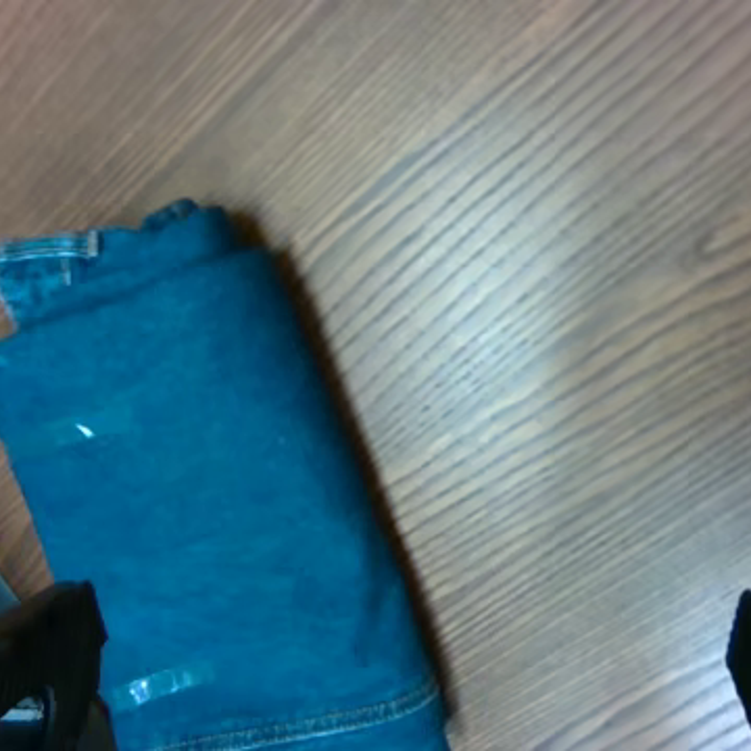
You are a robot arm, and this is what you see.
Operator: Forward distance along the gripper's axis, fingertips to the garment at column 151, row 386?
Robot: 0.21 m
Operator: Relative to my fingertips, how far to the side is the garment?
Robot: Left 0.13 m
